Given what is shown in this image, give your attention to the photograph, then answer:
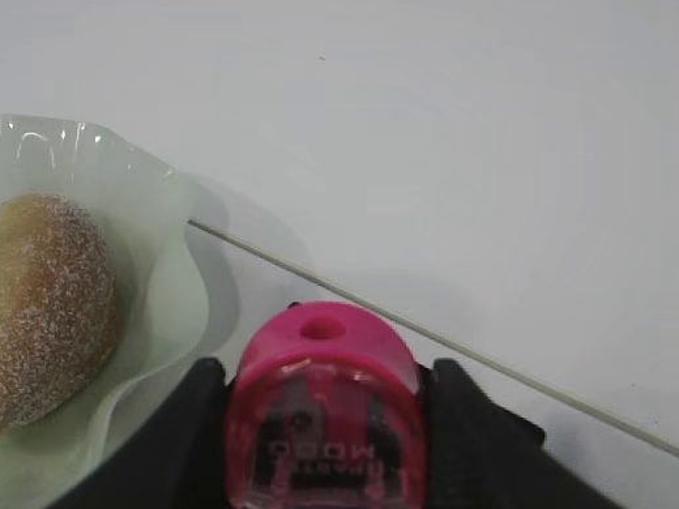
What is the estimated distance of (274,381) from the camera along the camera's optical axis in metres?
0.104

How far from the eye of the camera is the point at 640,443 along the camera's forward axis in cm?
25.7

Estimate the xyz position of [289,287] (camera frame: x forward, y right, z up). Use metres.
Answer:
(0.315, -0.025, -0.016)

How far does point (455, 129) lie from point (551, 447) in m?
0.196

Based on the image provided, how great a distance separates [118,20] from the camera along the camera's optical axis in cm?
48.3

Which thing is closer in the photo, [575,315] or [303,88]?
[575,315]

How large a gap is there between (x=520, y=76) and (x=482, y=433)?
1.202 ft

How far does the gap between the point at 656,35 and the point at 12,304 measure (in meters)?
0.421

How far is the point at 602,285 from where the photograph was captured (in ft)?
1.004

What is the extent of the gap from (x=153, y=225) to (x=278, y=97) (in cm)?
15.3

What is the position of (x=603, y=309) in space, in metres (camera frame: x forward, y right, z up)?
(0.297, 0.121, -0.025)

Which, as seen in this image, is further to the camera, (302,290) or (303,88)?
(303,88)

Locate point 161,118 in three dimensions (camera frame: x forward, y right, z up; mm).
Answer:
(407, -114, 87)

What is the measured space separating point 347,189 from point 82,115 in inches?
7.40

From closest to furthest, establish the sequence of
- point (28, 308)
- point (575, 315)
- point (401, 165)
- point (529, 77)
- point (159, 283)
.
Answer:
1. point (28, 308)
2. point (159, 283)
3. point (575, 315)
4. point (401, 165)
5. point (529, 77)

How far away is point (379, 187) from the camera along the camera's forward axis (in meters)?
0.356

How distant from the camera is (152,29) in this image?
1.550 feet

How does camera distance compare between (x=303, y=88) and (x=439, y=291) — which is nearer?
(x=439, y=291)

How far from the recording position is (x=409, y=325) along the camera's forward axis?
298 mm

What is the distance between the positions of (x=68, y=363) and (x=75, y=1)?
36.7cm

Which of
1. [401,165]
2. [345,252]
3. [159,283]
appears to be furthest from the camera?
[401,165]

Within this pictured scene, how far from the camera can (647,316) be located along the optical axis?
0.294 metres

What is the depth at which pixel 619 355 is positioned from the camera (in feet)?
0.925
